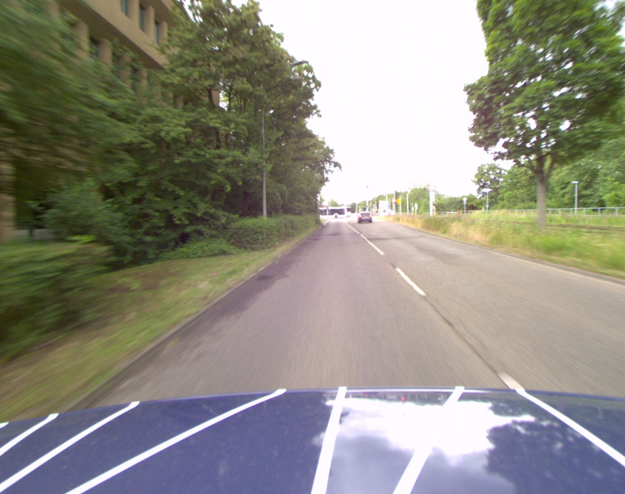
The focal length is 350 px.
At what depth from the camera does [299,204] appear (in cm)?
2593

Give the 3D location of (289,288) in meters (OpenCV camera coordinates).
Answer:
(-0.46, 0.91, 7.99)

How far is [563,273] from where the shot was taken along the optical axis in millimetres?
7564

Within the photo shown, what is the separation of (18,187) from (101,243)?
5.10m

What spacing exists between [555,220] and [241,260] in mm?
28175

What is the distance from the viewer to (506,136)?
33.7ft

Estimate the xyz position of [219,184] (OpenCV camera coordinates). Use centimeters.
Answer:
(-353, -243, 1355)

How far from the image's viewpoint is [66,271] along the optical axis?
4366 mm

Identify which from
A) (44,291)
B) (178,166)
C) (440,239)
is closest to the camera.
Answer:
(44,291)

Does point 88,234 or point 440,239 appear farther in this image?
point 440,239

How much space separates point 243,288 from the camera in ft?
25.6

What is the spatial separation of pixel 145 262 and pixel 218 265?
410cm

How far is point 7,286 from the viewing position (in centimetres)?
368

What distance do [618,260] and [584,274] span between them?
0.70 metres

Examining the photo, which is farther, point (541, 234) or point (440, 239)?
point (440, 239)

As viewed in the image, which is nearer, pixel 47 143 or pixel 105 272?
pixel 105 272

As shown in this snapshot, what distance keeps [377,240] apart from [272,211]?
777cm

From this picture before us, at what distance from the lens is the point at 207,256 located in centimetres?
1310

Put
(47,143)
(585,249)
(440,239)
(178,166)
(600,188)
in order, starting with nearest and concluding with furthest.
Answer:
(47,143) < (585,249) < (178,166) < (440,239) < (600,188)

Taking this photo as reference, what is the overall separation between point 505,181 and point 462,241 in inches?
2115

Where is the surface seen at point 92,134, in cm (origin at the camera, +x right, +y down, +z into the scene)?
(-352, -184, 581)

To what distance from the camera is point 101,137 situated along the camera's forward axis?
6109 mm

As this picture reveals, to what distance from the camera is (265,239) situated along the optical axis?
14.5 meters
